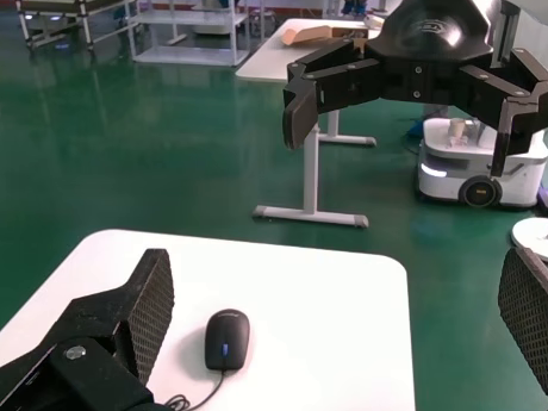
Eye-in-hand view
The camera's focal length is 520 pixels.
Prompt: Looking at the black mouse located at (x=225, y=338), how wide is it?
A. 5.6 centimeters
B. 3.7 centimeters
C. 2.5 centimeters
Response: A

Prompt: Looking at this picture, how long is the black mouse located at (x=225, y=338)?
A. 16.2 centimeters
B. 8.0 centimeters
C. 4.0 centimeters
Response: B

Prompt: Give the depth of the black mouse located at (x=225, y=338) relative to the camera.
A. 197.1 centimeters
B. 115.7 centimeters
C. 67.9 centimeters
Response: C

